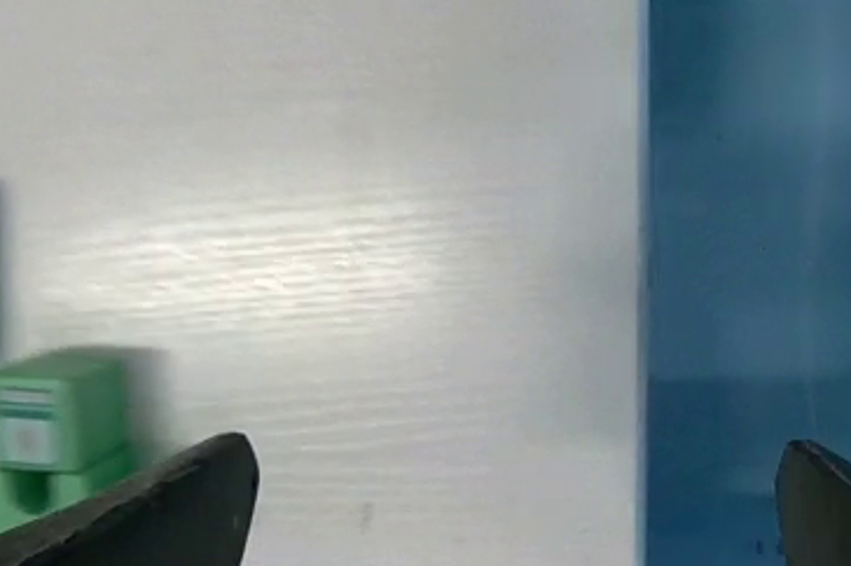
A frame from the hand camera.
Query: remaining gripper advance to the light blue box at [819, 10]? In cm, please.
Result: Approx. 16.2 centimeters
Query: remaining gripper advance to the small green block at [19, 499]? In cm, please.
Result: Approx. 6.3 centimeters
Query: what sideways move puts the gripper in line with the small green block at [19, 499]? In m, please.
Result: 0.159 meters left
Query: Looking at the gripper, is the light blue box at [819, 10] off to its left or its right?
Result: Right
